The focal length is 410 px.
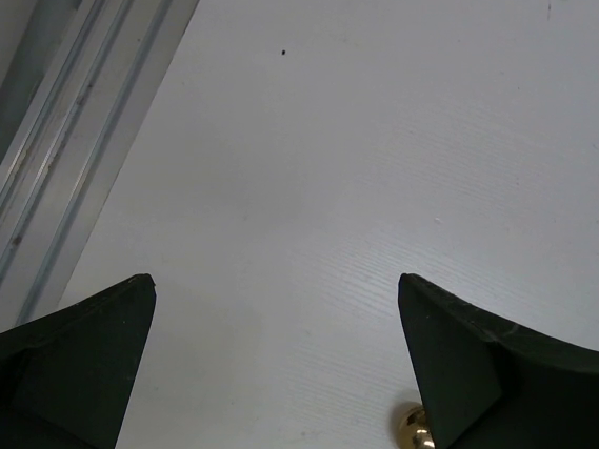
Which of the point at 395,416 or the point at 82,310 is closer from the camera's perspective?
the point at 82,310

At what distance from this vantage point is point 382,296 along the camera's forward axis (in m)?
0.320

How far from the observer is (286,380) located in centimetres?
29.8

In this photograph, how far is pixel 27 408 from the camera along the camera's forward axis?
0.077 meters

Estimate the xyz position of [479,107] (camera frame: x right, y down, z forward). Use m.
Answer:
(0.156, -0.101, 0.363)

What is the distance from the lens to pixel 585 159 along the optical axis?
368mm

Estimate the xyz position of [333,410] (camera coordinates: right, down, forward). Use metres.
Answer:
(0.025, 0.137, 0.298)

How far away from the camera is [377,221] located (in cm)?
33.0

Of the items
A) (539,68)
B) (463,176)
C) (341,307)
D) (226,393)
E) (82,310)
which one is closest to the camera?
(82,310)

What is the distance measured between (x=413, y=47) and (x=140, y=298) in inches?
12.89

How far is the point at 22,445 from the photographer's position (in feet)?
0.248

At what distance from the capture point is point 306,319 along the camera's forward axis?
30.8 centimetres

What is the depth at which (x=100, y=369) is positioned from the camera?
0.350ft

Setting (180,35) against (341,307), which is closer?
(341,307)

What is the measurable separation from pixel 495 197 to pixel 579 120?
0.114 metres

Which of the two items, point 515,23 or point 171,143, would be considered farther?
point 515,23

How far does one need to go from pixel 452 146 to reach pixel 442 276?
110mm

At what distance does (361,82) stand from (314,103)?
0.046 m

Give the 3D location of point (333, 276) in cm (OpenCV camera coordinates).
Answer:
(2.6, 4.0, 31.7)

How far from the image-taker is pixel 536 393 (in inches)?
2.66

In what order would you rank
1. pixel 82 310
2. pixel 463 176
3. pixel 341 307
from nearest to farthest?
pixel 82 310, pixel 341 307, pixel 463 176

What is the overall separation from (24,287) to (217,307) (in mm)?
146

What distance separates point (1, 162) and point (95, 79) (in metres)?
0.114
